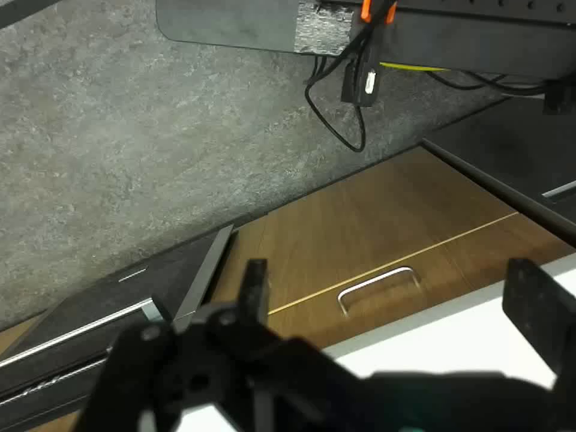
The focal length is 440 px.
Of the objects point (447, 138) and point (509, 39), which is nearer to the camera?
point (509, 39)

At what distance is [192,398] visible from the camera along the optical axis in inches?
4.52

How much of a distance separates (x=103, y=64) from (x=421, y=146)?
861 millimetres

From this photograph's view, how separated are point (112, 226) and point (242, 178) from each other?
41.8 centimetres

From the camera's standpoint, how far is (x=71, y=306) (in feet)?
3.555

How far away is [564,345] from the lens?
0.392ft

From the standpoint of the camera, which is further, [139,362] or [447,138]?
[447,138]

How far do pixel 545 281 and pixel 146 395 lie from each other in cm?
11.7

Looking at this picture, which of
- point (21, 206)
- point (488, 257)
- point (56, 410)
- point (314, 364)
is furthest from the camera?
point (21, 206)

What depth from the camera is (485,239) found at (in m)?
0.576

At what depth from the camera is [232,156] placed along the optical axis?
1244 mm

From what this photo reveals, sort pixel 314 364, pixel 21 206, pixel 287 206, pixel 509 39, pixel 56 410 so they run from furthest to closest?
pixel 21 206
pixel 287 206
pixel 56 410
pixel 509 39
pixel 314 364

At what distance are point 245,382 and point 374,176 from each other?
999mm

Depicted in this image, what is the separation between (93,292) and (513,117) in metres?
1.085

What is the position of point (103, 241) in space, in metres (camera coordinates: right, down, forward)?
(-0.553, 0.077, 1.335)

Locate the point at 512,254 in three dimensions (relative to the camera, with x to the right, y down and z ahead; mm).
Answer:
(269, 46, 520)

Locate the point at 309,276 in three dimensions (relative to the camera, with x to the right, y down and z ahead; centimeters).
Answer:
(3.5, 9.8, 71.4)

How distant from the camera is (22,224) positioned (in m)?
1.327

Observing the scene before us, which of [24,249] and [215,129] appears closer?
[215,129]

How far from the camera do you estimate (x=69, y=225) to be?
1.322 metres

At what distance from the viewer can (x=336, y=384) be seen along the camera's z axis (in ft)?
0.276

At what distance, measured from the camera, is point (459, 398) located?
0.288ft

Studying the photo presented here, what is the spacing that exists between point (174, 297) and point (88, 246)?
631 mm
